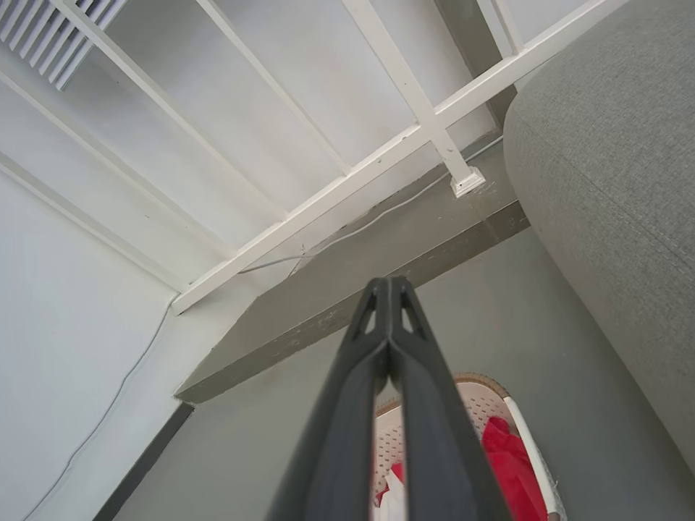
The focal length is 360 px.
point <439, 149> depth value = 72 cm.
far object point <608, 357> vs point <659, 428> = Point <608, 357>.
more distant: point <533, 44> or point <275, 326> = Point <275, 326>.
